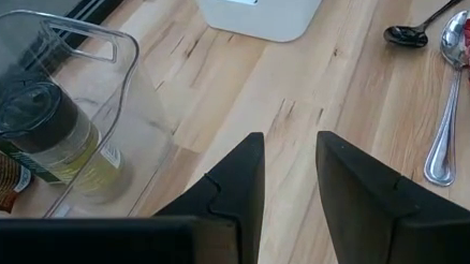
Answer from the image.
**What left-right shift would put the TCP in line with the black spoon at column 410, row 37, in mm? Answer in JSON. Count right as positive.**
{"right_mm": 132}

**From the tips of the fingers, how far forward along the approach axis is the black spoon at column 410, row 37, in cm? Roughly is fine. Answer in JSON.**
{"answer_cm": 24}

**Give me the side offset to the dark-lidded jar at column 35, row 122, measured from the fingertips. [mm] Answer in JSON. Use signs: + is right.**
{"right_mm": -150}

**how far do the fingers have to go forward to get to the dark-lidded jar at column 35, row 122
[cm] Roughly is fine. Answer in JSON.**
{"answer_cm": 9}

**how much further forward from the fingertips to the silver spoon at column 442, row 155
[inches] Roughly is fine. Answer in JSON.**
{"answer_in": 6}

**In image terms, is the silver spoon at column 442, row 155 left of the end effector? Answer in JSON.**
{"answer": false}

